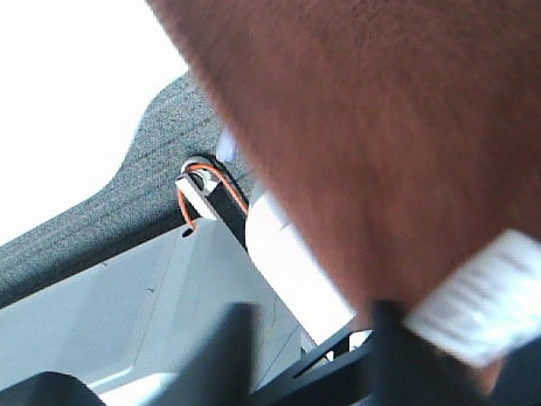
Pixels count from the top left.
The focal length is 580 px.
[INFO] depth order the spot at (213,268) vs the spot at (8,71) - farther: spot at (213,268)
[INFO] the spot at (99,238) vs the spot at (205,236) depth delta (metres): 0.174
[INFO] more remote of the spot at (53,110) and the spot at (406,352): spot at (53,110)
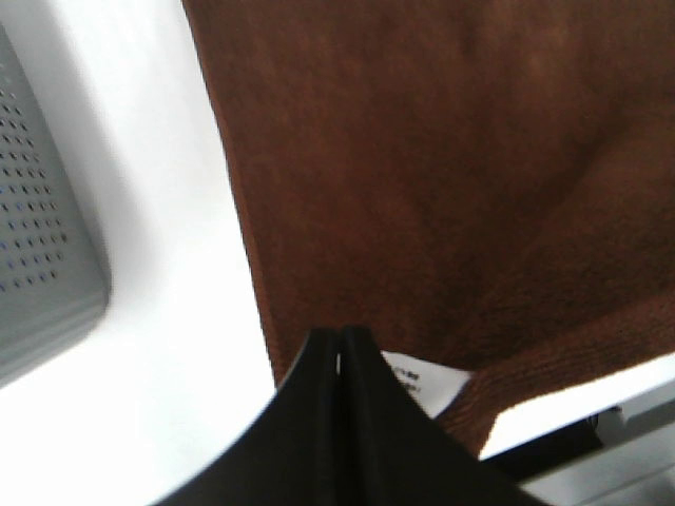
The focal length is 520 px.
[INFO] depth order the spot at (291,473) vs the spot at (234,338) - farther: spot at (234,338)
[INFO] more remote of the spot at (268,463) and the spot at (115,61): spot at (115,61)
